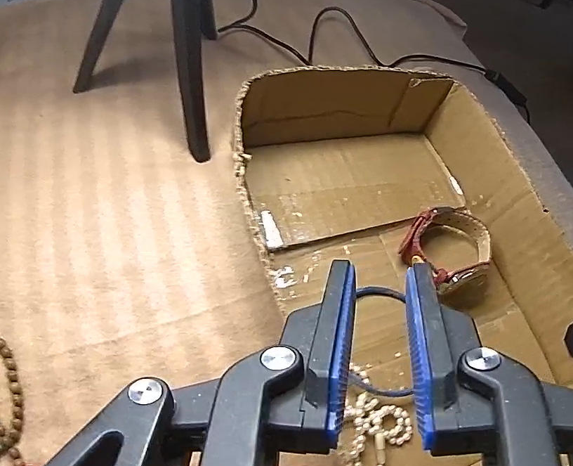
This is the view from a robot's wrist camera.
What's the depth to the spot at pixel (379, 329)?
24.2 centimetres
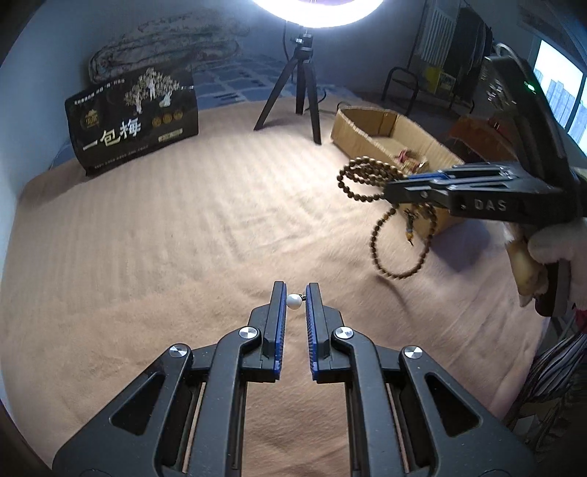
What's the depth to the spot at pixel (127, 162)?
29.8 centimetres
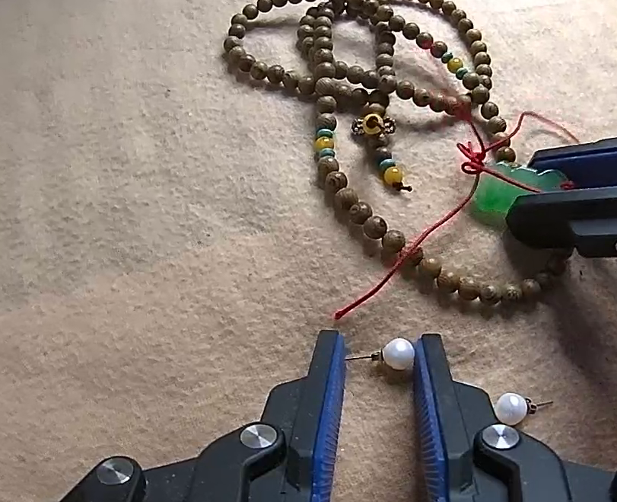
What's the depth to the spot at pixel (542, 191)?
13.1 centimetres
